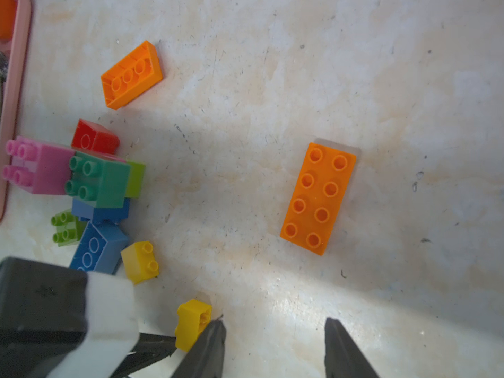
If a gripper meant to grasp the leftmost of the studs-up orange long brick near <327, 168> or the yellow square brick near <140, 264> in the image slipped onto the other one, which did it end up grasping?
a) the studs-up orange long brick b) the yellow square brick
=> a) the studs-up orange long brick
Suppose the yellow square brick near <140, 264> got nudged directly away from the studs-up orange long brick near <327, 168>. Would it move to the right or left in the image?
a) left b) right
=> a) left
